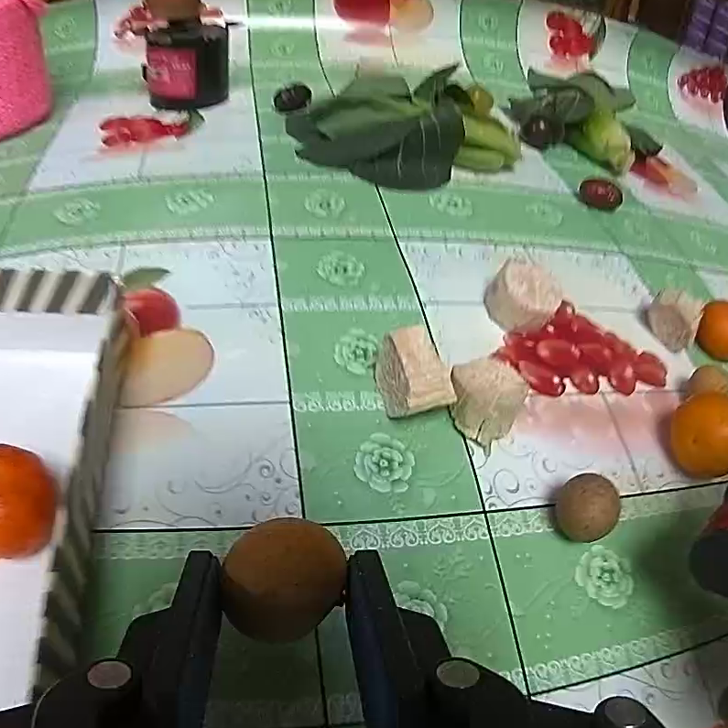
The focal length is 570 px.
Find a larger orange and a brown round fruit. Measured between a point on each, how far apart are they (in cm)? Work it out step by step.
Larger orange: at (0, 500), depth ≈ 13.6 cm
Brown round fruit: at (286, 566), depth ≈ 11.0 cm
Difference across the image ≈ 7.6 cm
Depth difference = 13.6 − 11.0 = 2.6 cm
Straight-line distance = √(difference across the image² + depth difference²) = √(7.6² + 2.6²) = 8.0 cm
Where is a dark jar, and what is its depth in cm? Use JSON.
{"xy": [183, 70], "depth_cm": 31.4}
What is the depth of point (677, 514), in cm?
17.0
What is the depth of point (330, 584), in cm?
11.2
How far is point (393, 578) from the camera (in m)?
0.158
